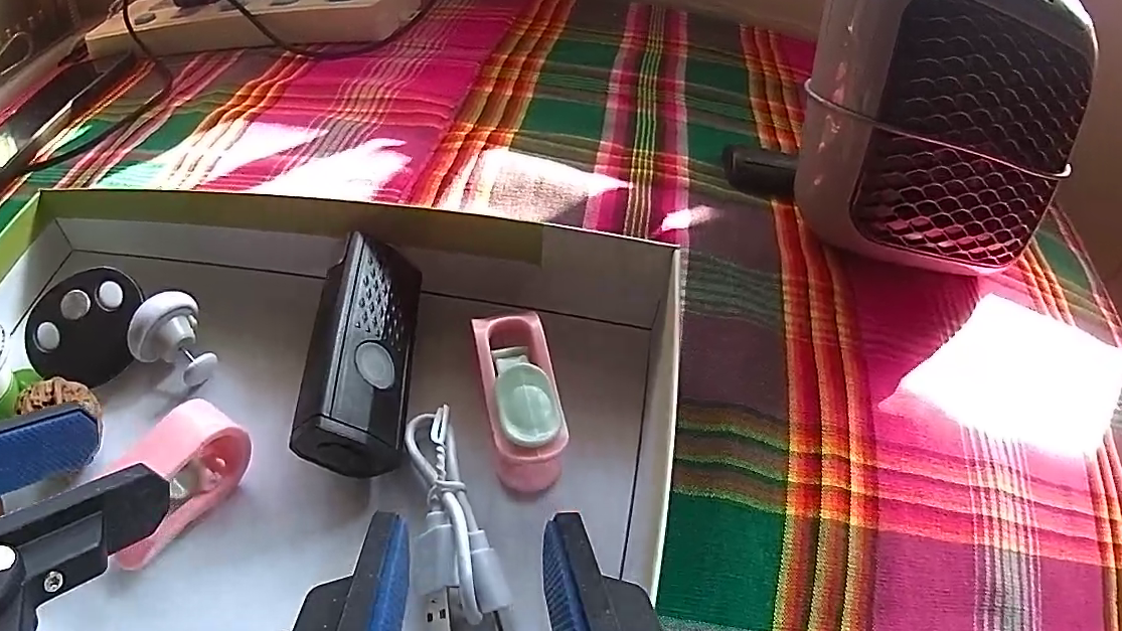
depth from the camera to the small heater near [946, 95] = 13.7 cm
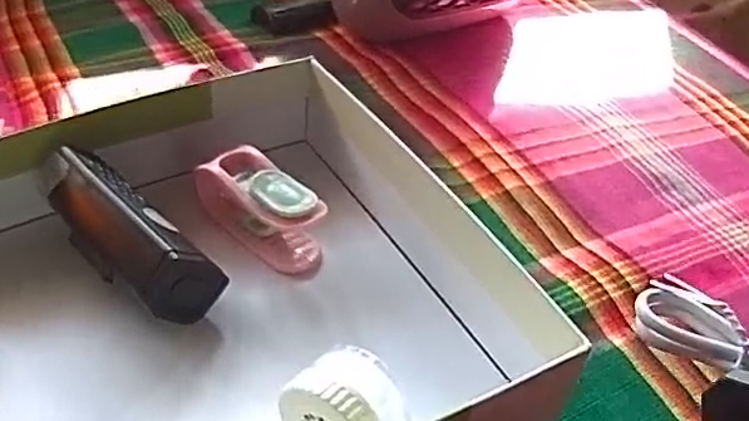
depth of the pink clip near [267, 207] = 22.1 cm
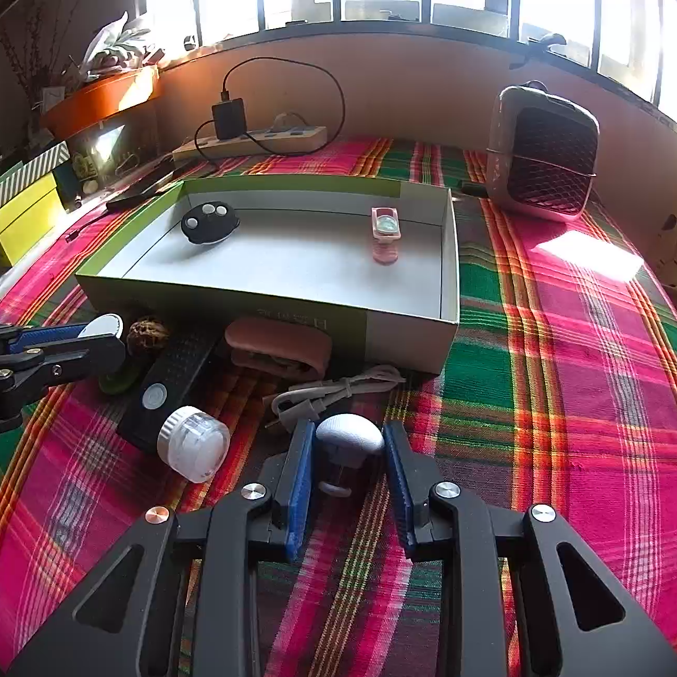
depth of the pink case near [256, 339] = 13.6 cm
